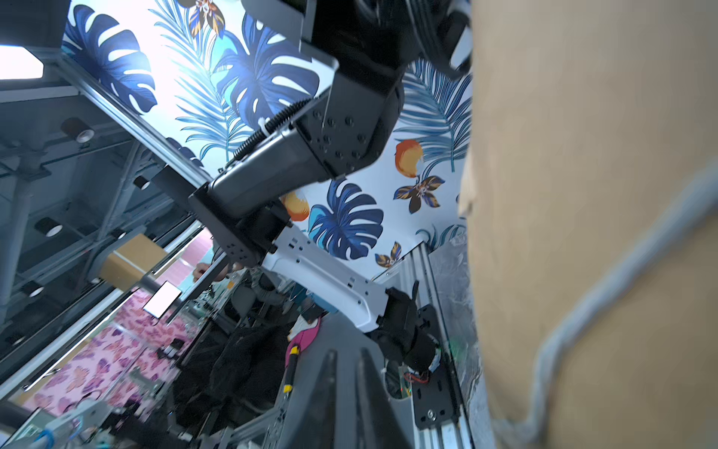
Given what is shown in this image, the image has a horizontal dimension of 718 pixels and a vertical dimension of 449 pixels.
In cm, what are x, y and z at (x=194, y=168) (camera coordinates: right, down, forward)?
(-40.4, -12.4, 66.0)

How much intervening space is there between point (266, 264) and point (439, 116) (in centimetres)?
45.4

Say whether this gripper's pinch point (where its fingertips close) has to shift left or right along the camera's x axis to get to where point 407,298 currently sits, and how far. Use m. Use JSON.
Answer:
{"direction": "right", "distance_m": 0.094}

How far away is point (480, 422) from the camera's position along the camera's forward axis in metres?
0.34

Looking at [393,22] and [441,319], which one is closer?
[393,22]

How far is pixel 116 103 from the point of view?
61.3 cm

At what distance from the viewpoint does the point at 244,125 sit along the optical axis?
0.61 metres

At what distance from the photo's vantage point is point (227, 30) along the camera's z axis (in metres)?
0.52

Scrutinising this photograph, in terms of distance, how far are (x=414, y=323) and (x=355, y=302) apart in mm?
110

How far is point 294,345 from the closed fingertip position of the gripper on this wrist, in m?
0.85

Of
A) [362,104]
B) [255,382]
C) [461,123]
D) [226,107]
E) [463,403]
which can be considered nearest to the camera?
[362,104]

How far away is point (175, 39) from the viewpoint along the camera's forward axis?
21.26 inches

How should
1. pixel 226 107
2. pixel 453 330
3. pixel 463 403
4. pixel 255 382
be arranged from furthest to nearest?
pixel 255 382, pixel 226 107, pixel 453 330, pixel 463 403

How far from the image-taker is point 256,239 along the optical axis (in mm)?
344

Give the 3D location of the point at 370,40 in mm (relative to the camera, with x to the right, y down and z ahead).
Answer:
(15, -108, 162)

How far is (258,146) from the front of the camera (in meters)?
0.25

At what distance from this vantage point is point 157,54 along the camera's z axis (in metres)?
0.56

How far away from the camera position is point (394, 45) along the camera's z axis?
6.16 inches

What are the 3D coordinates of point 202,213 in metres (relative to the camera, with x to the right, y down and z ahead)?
(-0.182, -0.007, 0.314)

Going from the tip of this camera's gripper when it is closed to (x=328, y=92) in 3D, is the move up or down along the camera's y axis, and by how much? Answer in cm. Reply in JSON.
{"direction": "up", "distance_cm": 13.8}

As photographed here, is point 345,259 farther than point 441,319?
Yes

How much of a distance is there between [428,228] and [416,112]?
0.941 feet

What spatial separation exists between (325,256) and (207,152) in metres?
0.47

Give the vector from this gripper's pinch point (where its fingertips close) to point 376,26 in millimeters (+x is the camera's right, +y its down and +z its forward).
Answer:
(17, -161, 58)

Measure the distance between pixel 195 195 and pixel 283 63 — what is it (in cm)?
37.6

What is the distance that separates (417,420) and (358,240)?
65.5 centimetres

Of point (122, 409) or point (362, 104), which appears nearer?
point (362, 104)
